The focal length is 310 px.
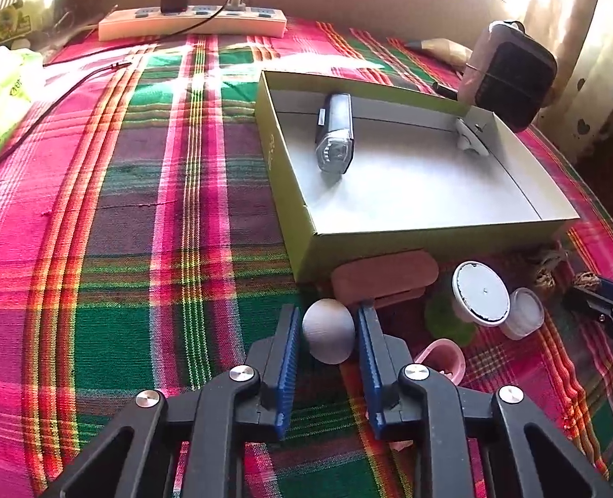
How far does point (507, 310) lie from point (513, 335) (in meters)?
0.040

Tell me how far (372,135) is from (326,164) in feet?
0.231

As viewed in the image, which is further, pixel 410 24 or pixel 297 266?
pixel 410 24

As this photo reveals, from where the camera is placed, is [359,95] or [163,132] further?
[359,95]

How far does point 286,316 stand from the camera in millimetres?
109

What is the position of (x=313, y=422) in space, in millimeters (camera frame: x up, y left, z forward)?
(-68, -2, 109)

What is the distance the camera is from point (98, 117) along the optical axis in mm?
180

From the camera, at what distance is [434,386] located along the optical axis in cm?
7.1

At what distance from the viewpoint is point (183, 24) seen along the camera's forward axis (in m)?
0.293

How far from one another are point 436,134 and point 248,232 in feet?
0.683

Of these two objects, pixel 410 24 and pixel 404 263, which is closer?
pixel 404 263

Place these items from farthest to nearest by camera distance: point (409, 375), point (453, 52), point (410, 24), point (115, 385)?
1. point (410, 24)
2. point (453, 52)
3. point (115, 385)
4. point (409, 375)

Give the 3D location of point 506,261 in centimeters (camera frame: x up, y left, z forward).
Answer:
(-1.0, -13.8, 18.4)

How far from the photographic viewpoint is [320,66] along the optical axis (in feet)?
0.978

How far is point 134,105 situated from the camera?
0.641 ft

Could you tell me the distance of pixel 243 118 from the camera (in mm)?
208

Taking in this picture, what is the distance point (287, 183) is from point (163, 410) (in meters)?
0.105

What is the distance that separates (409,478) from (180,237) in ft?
0.492

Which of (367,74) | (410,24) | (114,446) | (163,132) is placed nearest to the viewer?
(114,446)

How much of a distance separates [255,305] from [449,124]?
25.5cm

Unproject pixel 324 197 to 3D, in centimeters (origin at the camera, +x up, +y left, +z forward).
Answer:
(2.9, -1.0, 17.6)

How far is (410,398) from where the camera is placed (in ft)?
0.238

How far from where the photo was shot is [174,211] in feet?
0.495
